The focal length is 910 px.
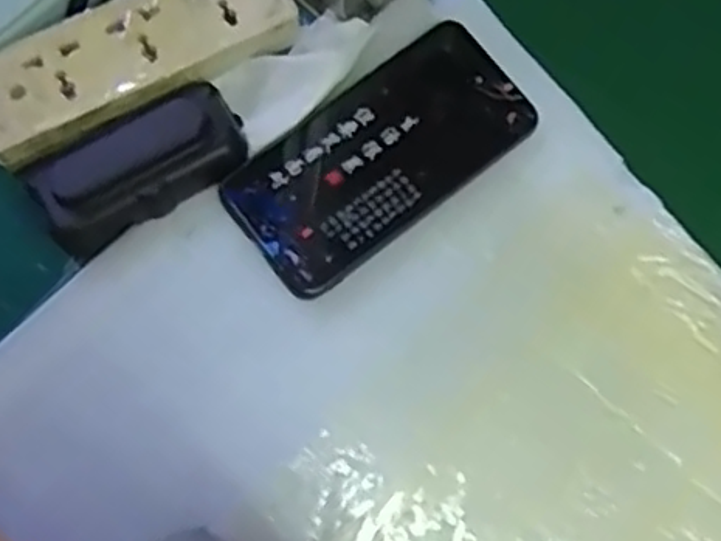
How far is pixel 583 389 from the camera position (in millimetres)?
449

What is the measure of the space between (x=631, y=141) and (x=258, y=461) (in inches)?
18.66

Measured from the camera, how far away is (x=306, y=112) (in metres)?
0.463

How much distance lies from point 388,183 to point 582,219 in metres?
0.100

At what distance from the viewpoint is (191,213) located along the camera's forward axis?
1.476 feet

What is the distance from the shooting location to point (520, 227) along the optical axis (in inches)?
18.10

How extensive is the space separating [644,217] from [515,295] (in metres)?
0.080

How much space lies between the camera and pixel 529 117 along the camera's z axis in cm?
46.9

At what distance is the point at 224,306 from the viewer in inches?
17.45

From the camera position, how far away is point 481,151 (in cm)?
46.1

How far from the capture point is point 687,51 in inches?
29.17

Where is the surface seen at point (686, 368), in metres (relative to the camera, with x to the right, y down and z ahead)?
(0.159, 0.048, 0.456)

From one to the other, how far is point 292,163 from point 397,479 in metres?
0.162

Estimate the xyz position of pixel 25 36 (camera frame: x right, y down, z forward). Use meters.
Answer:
(-0.168, -0.118, 0.447)

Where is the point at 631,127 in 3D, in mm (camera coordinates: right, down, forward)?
(222, -117, 759)

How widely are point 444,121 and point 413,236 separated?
61mm

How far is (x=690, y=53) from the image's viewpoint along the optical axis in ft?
2.435

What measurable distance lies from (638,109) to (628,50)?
5.0 cm
